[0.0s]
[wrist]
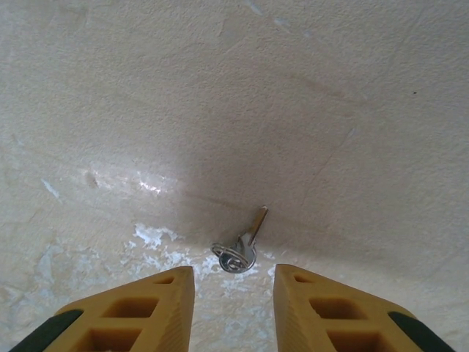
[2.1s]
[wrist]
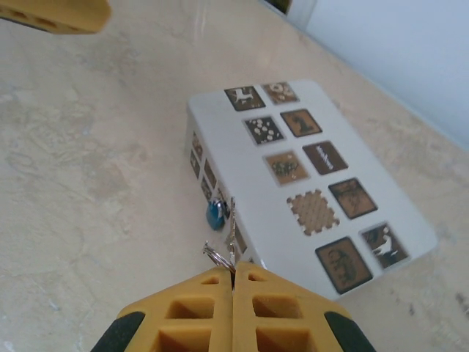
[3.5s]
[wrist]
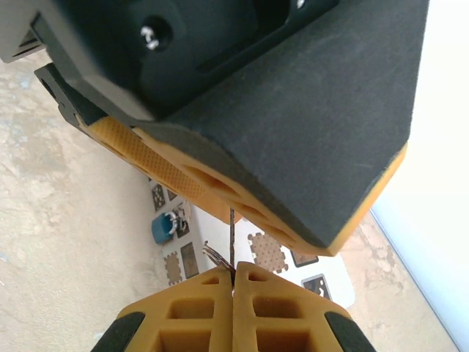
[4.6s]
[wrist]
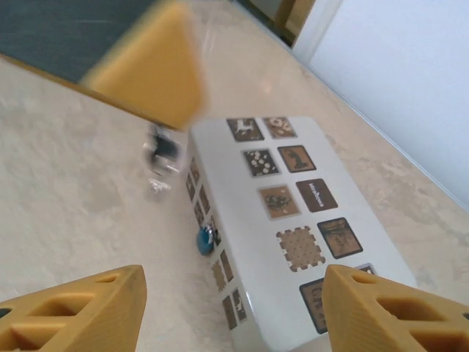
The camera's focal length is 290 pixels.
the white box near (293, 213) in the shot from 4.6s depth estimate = 0.292 m
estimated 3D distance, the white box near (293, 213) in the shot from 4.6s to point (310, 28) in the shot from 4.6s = 0.596 m
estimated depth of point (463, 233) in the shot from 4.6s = 0.472 m
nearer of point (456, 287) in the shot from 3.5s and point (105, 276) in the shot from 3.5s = point (105, 276) in the shot from 3.5s
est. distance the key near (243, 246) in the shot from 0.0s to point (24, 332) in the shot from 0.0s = 0.120 m
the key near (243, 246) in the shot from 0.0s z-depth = 0.110 m
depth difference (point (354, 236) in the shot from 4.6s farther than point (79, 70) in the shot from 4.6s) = 0.221 m
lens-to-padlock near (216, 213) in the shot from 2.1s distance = 0.296 m
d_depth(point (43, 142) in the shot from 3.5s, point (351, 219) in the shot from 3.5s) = 0.221 m
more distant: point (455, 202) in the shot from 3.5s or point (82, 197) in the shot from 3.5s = point (455, 202) in the shot from 3.5s
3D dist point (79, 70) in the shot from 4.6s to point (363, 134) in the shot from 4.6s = 0.569 m
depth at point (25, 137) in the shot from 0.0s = 0.105 m
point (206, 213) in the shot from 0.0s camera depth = 0.107 m
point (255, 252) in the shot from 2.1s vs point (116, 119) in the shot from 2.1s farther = point (116, 119) in the shot from 2.1s
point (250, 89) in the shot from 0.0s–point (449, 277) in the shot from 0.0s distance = 0.099 m
